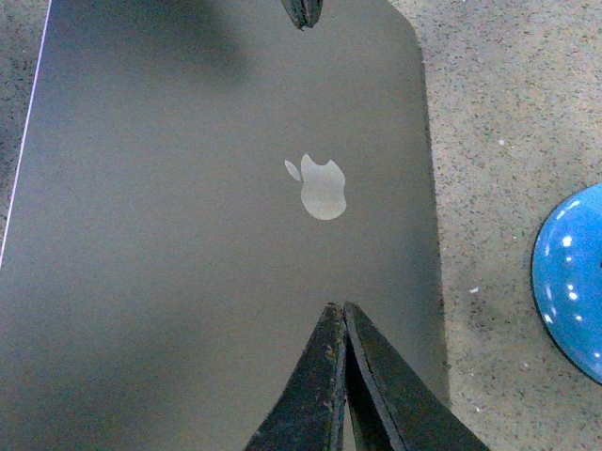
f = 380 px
### What's the z-distance of pixel <550, 214> from the camera? In m, please.
approximately 0.253m

### What's the camera depth reading for pixel <289, 430>? In m, please.
approximately 0.059m

### Now determine: pixel <340, 396> or pixel <445, 185>, which is farther from the camera?
pixel <445, 185>

### What's the range from the camera to pixel <372, 132>? In m, please.
approximately 0.261m

### Estimate how far from the lens pixel <504, 307> is. In m, please.
approximately 0.239m

### Tell me the distance from the viewpoint to pixel <484, 360>. In m, please.
approximately 0.232m

### Estimate the true distance between pixel <445, 185> and pixel <504, 307>. In m, please.
approximately 0.089m

